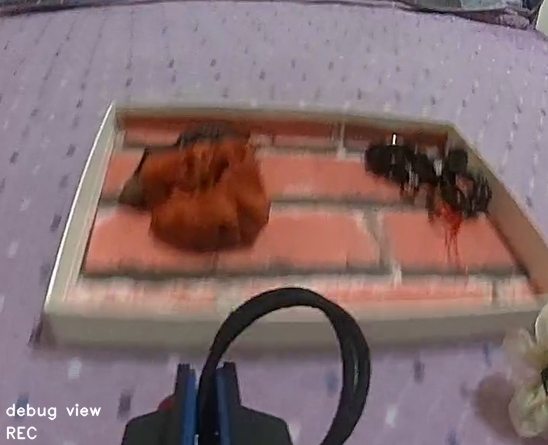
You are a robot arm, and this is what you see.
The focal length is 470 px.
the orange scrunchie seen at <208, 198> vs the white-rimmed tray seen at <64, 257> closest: The white-rimmed tray.
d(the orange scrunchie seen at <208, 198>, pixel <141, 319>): 10 cm.
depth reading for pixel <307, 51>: 67 cm.
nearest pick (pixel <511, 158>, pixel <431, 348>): Pixel <431, 348>.
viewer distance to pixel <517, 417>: 21 cm.
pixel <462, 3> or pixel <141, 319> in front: Pixel <141, 319>.
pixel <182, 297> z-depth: 27 cm.
